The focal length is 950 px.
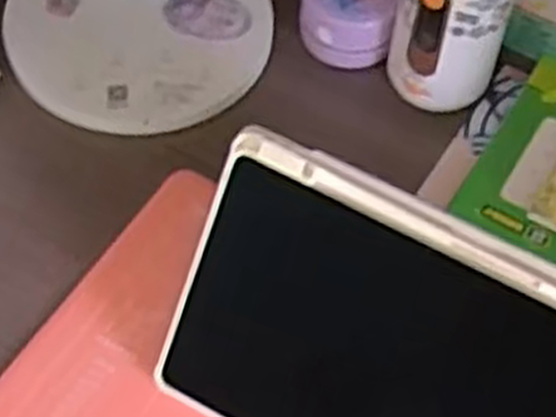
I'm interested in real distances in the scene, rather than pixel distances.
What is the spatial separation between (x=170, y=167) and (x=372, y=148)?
0.523ft

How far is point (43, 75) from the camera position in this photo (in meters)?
0.75

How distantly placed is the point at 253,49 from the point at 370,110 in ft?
0.35

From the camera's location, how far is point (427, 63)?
72.4cm

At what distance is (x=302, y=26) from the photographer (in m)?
0.78

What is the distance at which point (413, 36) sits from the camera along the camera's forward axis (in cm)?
71.5

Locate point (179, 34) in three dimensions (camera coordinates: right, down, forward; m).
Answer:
(-0.077, -0.137, 0.773)

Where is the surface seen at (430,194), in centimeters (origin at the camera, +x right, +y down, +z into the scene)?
(11.5, -1.0, 71.9)

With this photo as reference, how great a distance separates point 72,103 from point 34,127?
3.3cm

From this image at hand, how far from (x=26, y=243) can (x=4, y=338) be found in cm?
7.3

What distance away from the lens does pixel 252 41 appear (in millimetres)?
778

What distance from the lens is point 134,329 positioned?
26.25 inches

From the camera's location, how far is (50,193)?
2.389 ft

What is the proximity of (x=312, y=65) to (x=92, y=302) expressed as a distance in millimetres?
264

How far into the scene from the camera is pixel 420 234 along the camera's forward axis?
545 millimetres

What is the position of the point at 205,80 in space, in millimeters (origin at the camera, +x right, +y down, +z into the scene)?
(-56, -100, 760)

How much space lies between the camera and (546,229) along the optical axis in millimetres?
673

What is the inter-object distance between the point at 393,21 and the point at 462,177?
13.4 centimetres
